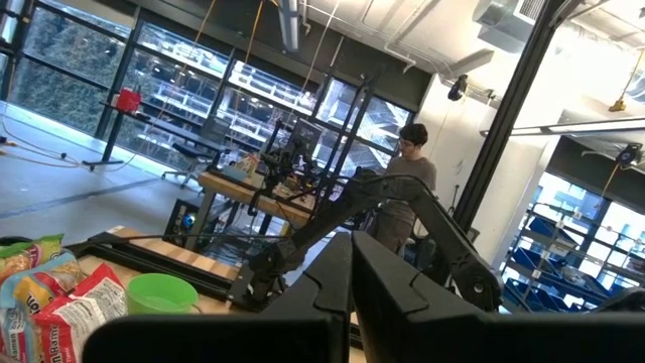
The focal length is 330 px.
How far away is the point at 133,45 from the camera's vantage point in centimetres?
400.8

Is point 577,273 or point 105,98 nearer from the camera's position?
point 577,273

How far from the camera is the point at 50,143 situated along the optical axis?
150.99 inches

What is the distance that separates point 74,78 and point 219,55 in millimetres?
1821

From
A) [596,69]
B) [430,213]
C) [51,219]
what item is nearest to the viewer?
[430,213]

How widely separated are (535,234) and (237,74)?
419.2cm

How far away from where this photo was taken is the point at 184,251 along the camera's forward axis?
85.8cm

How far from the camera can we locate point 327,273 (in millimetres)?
72

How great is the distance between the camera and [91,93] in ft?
13.346

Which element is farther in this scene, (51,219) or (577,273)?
(577,273)

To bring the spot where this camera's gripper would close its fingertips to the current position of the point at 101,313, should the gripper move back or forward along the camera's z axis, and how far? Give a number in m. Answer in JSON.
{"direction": "forward", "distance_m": 0.280}

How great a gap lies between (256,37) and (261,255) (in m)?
4.043

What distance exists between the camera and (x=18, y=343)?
13.65 inches

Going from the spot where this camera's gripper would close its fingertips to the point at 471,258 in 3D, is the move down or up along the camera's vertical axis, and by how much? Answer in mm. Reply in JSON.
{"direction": "down", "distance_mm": 94}

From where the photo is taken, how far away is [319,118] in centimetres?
429.6

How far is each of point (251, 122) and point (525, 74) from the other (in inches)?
150.29

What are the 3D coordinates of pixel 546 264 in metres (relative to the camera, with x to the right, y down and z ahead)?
(2.597, 0.934, 3.782)

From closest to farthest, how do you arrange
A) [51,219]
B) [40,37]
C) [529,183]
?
1. [51,219]
2. [529,183]
3. [40,37]

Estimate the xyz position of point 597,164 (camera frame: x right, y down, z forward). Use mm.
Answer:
(3499, -256, 4146)

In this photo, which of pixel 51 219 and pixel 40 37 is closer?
pixel 51 219

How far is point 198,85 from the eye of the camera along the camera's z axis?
161.61 inches

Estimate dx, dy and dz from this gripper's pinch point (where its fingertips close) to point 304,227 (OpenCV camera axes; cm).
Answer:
(-5.1, 7.0, 57.6)

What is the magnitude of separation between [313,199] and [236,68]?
8.730ft

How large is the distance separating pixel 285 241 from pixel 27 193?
294.3 centimetres

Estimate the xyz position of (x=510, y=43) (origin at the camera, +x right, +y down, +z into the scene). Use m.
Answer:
(1.602, -1.214, 2.788)

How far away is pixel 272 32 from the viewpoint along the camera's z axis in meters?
4.150

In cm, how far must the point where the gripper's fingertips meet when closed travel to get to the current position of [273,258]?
62.3
